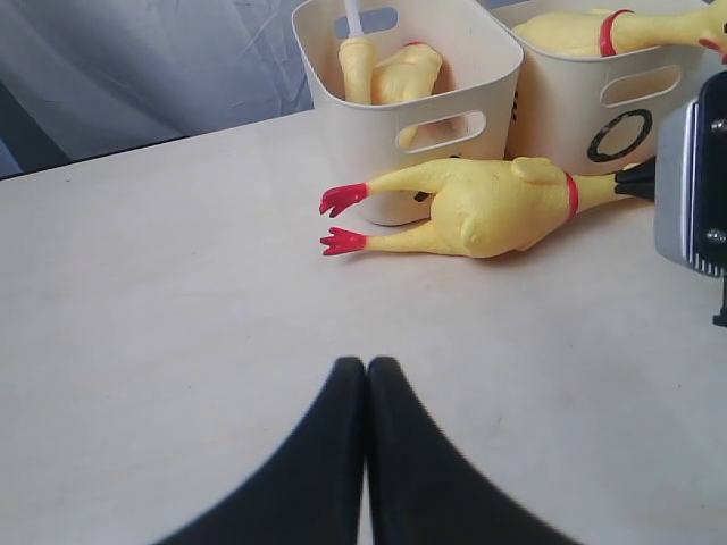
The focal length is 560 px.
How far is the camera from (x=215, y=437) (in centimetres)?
41.3

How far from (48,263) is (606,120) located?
55.2 cm

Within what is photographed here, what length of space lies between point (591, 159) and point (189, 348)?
1.341 feet

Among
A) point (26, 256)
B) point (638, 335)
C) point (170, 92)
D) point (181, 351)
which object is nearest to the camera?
point (638, 335)

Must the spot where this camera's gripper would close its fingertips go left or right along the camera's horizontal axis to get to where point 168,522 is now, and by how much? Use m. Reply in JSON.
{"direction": "left", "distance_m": 0.130}

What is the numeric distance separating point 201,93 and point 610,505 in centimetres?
76.5

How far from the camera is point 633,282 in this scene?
1.560 ft

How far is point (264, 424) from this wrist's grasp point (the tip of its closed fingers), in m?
0.322

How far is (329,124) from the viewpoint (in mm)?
511

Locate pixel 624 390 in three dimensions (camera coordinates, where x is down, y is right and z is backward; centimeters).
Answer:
(10.3, 18.9, -40.8)

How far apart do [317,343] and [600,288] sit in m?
0.242

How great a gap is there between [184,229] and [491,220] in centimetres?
31.6

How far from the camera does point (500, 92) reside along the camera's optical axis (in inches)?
18.00

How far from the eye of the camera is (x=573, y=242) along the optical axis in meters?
0.514

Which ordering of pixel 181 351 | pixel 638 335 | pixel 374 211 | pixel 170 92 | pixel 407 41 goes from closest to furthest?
pixel 638 335
pixel 181 351
pixel 374 211
pixel 407 41
pixel 170 92

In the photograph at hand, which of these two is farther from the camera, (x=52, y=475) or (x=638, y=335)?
(x=638, y=335)

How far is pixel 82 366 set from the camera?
0.471 meters

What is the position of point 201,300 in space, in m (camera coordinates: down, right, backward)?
(0.048, -0.146, -0.509)

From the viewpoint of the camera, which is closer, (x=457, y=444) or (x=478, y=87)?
(x=457, y=444)

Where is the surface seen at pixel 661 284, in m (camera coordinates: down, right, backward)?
(0.031, 0.250, -0.472)

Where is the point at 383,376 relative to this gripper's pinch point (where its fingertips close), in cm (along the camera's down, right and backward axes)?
(-0.7, 0.2, 1.4)

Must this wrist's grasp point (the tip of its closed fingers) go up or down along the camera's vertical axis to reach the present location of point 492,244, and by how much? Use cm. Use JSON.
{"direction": "up", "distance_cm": 3.4}

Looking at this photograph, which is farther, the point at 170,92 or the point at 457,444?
the point at 170,92

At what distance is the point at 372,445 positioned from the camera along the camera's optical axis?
0.309 ft

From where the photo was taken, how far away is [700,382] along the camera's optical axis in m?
0.407

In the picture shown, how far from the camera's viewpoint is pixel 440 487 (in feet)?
0.232

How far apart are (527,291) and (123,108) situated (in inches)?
29.72
